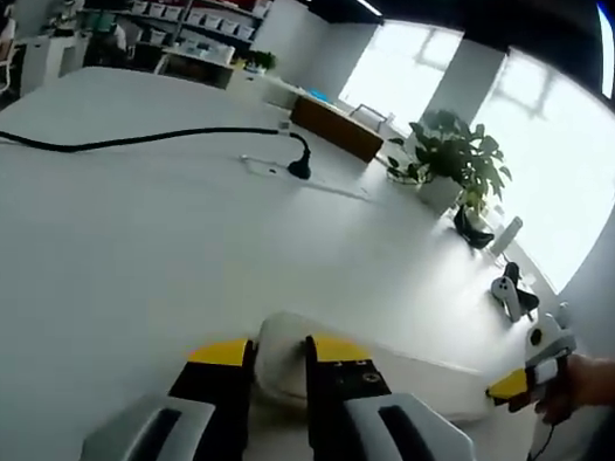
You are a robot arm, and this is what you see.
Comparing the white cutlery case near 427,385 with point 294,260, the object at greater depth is point 294,260.
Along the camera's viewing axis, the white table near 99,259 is 120 millimetres out.
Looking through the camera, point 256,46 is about 3978 millimetres away.
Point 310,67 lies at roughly 4627 millimetres from the camera.
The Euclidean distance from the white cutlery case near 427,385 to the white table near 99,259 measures 234 millimetres.
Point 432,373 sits 136 millimetres from the camera.
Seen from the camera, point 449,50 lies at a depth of 2198 millimetres.
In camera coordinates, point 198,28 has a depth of 3314 millimetres.
